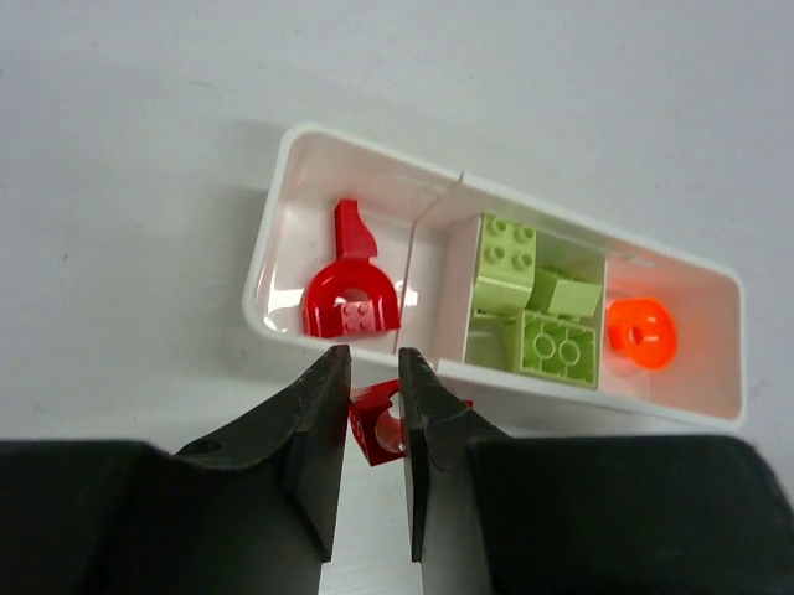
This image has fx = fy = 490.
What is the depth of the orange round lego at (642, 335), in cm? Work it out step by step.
True size ≈ 4.3 cm
Edges: (642, 299), (642, 366)
Size in the image = 366 - 299 = 67 px
Depth = focal length · true size / size in the image = 490 · 4.3 / 67 = 31.4 cm
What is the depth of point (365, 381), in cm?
26.4
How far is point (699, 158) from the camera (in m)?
0.400
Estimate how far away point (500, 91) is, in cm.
33.5
